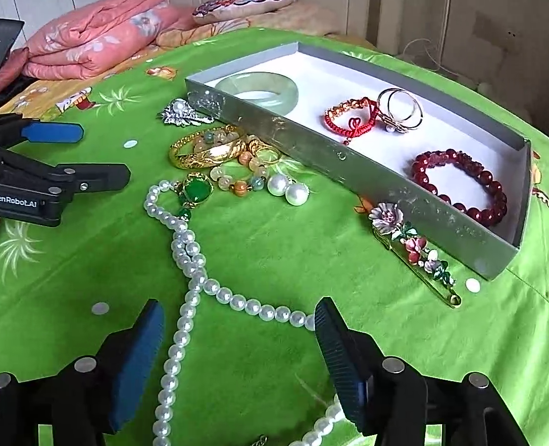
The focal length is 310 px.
deeper of the spot at (x=157, y=236) and the spot at (x=125, y=351): The spot at (x=157, y=236)
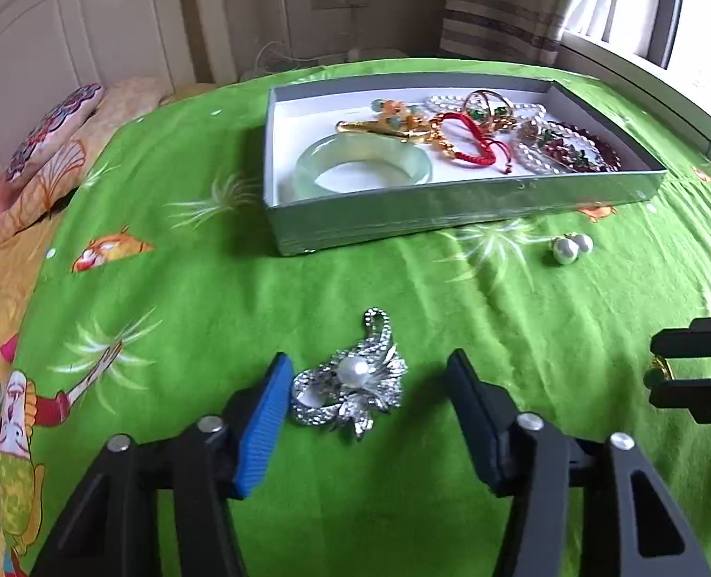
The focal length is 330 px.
deeper of the spot at (x=272, y=427) and the spot at (x=327, y=388): The spot at (x=327, y=388)
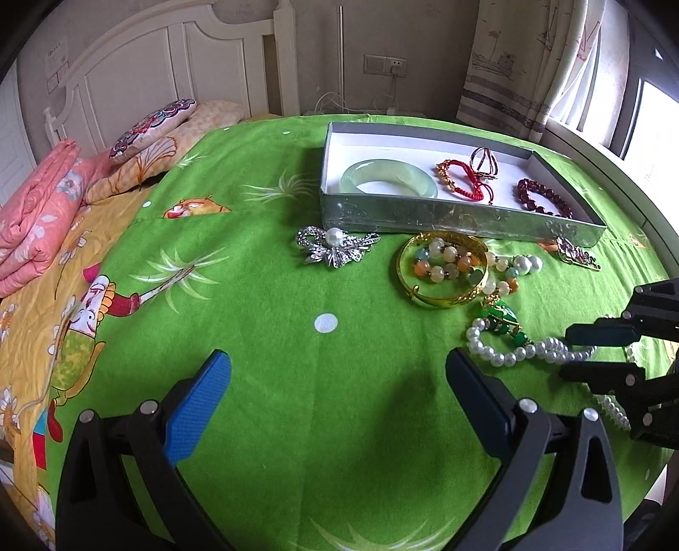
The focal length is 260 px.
deeper of the spot at (x=525, y=349) and the spot at (x=474, y=133): The spot at (x=474, y=133)
